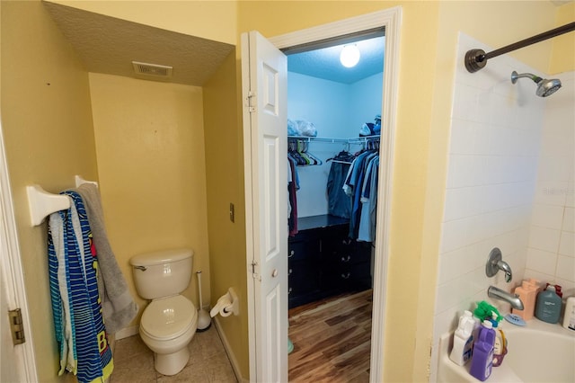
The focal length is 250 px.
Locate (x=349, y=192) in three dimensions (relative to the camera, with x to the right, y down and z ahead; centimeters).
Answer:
(59, 1, 238)

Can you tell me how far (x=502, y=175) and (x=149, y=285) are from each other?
240cm

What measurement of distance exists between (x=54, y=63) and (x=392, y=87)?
141 centimetres

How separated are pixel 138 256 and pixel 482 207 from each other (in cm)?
229

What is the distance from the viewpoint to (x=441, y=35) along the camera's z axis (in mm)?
874

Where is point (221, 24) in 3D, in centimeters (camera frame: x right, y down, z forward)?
(-34, -86, 129)

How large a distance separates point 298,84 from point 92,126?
193 cm

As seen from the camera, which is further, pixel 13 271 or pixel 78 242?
pixel 78 242

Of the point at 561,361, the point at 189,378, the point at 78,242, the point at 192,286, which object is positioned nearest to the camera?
the point at 78,242

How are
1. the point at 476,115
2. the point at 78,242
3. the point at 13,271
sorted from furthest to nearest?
the point at 476,115 > the point at 78,242 > the point at 13,271

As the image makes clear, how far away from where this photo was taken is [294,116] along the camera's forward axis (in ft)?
9.02

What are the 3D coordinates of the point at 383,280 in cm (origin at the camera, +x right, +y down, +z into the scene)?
(41, 38, 108)

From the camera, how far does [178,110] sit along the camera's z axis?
2.04 metres

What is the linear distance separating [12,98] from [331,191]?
2548 millimetres

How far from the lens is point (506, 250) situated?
1349mm

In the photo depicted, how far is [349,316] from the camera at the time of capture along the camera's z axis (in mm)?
2361

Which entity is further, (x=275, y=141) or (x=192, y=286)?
(x=192, y=286)

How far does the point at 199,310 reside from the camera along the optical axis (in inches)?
88.8

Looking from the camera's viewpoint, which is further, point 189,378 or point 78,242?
point 189,378

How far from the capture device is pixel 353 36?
1.05 metres

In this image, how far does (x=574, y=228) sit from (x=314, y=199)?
1.99 metres

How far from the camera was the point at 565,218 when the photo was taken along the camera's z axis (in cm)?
138

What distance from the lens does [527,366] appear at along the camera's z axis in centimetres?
131
